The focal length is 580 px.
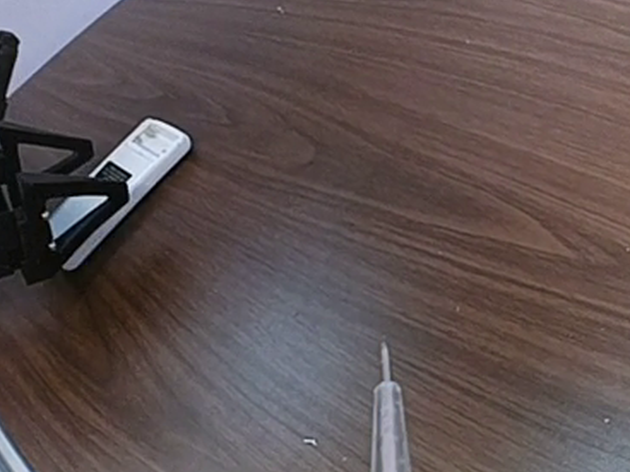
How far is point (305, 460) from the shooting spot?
26.2cm

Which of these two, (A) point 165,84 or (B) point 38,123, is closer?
(A) point 165,84

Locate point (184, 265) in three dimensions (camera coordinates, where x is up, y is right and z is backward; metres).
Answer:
(-0.019, -0.083, -0.361)

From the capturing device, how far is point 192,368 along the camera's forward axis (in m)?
0.314

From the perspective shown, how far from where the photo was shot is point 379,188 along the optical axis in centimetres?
34.8

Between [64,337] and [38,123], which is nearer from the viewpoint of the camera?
[64,337]

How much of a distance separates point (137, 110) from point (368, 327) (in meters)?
0.309

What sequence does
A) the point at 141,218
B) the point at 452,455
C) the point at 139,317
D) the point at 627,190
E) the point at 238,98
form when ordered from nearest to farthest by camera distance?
the point at 452,455 < the point at 627,190 < the point at 139,317 < the point at 141,218 < the point at 238,98

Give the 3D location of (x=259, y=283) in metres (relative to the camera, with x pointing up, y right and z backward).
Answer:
(-0.027, -0.032, -0.334)

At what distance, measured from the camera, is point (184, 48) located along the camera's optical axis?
53.2 centimetres

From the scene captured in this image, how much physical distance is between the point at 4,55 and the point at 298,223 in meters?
0.210

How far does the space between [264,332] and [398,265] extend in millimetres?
81

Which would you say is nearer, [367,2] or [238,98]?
[238,98]

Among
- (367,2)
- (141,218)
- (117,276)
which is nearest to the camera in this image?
(117,276)

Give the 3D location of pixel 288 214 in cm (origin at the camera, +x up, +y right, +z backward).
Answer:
(1.3, -1.6, -35.8)

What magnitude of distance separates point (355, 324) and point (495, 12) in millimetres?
280

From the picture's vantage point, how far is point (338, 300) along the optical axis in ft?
1.016

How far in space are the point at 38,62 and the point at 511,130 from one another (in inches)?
23.28

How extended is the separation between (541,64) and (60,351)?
0.378m

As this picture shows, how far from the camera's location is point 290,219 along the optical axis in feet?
1.164

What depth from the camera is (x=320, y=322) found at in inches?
12.01

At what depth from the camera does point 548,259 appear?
11.13 inches

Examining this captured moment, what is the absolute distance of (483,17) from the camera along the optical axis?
1.374 feet
